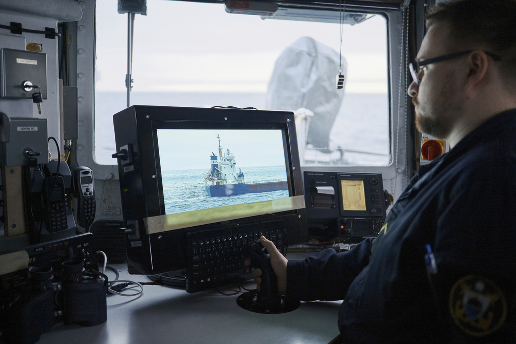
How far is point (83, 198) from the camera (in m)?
1.448
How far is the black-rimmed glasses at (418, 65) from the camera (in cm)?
89.3
